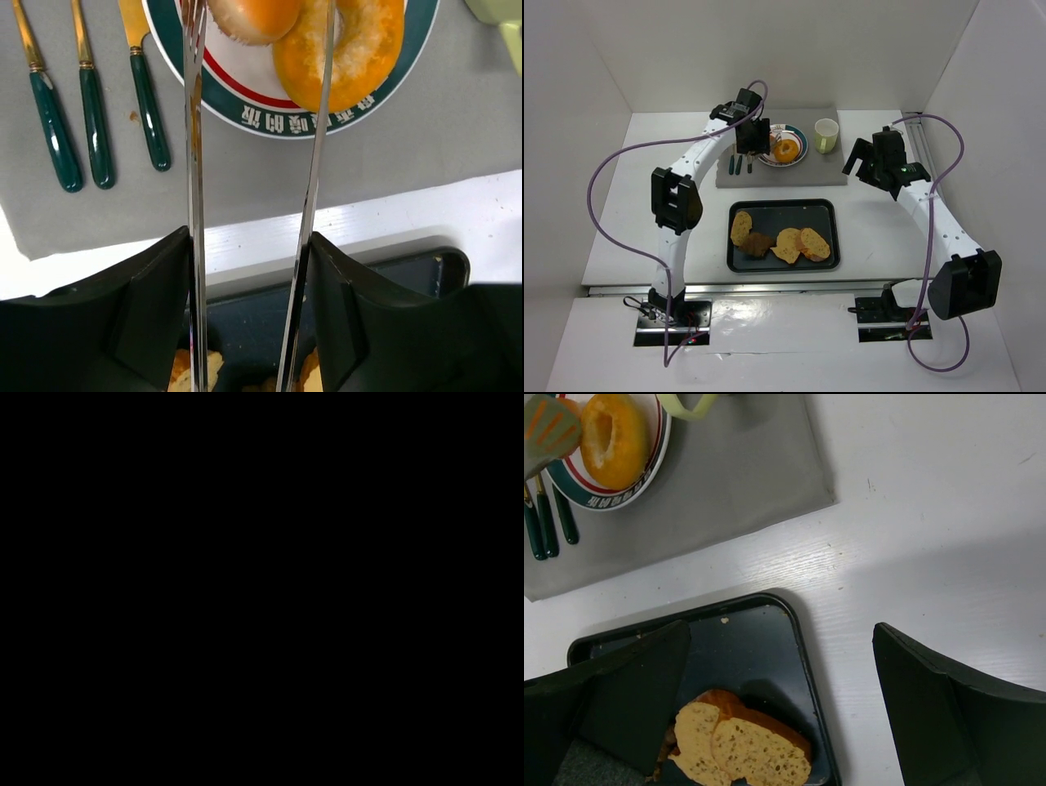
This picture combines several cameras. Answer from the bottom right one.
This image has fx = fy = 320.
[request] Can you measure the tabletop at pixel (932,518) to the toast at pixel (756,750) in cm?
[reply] Approx. 28.4 centimetres.
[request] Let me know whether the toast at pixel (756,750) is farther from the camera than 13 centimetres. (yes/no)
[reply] Yes.
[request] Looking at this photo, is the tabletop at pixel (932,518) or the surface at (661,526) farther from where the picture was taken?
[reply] The surface at (661,526).
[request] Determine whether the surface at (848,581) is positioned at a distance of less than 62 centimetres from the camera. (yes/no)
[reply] Yes.
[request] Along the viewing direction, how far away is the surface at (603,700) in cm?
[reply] Approx. 8.2 centimetres.
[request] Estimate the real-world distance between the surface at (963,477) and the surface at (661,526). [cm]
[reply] Approx. 31.0 centimetres.
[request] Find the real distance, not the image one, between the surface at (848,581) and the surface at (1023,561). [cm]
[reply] Approx. 14.7 centimetres.
